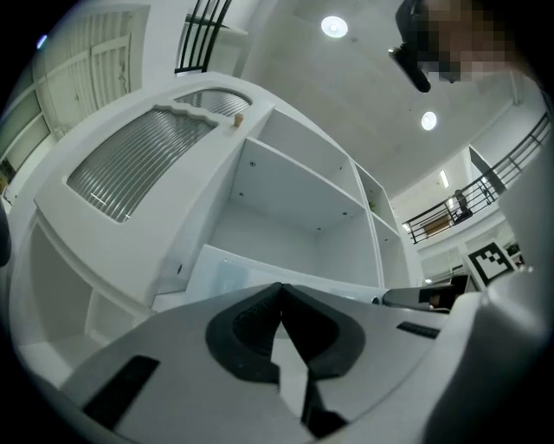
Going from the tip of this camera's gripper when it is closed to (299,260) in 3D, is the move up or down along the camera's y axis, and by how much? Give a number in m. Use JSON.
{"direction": "down", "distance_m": 0.089}

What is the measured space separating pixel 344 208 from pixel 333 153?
1.007ft

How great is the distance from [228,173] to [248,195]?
15.1 centimetres

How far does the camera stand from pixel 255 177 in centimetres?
33.0

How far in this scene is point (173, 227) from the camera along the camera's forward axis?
112mm

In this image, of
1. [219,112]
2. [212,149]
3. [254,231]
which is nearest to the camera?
[212,149]

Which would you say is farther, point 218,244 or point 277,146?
point 277,146

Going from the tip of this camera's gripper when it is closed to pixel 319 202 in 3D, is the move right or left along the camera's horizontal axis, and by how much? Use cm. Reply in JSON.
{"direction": "right", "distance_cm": 11.4}

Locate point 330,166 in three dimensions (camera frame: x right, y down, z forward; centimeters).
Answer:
(25.0, -25.7, 57.2)

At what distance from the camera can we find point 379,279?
0.798 ft

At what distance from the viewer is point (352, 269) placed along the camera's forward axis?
322mm

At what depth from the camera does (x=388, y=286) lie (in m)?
0.400

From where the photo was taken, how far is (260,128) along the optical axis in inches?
14.86

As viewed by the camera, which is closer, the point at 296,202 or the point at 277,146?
the point at 296,202

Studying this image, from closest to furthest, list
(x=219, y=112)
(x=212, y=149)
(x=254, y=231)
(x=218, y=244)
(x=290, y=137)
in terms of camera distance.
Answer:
(x=212, y=149) → (x=219, y=112) → (x=218, y=244) → (x=254, y=231) → (x=290, y=137)

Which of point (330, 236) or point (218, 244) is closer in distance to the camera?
point (218, 244)

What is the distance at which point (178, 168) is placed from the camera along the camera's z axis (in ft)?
0.455

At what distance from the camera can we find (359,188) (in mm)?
403

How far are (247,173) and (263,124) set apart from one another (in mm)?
212

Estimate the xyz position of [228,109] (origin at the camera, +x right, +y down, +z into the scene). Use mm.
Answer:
(-123, -278, 260)

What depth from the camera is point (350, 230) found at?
38.4 centimetres

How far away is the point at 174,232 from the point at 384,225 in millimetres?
558

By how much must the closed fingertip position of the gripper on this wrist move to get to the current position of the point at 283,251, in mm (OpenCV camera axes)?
(11, 51, 323)

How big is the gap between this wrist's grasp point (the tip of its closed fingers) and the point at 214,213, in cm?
22.8

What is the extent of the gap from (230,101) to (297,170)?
289mm

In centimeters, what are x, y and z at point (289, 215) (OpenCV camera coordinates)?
(4.0, -1.5, 44.2)

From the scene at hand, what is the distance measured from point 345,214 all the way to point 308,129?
0.365 meters
